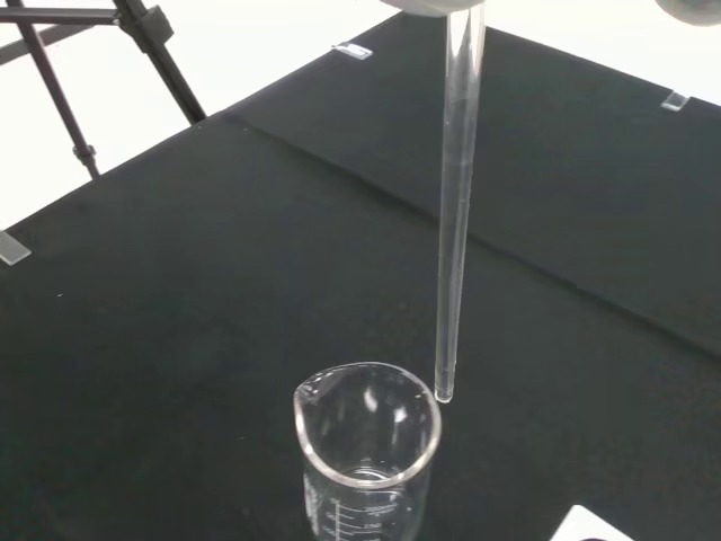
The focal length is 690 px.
If I'm looking through this camera, how far away is point (32,357) (inches)? A rough figure will do.

19

So how far away from us is point (649,480) in this picture (inches)? A rough figure will do.

17

Not the pixel distance, the real one: how far is point (310,67) from point (32,357) (inches)? A rough figure will do.

18

How far off is point (310,67) from whoever took this picture (inches)? A rough figure will do.

31

Work out how far point (649,480) is from point (24,317). Report lengths in inches. A rough figure will do.

17

From the camera, how far is point (399,393) (inches)? A rough figure will do.

14

Find the distance between point (3,104) and the camera. Report lengths in inches. A rough figure will do.

59

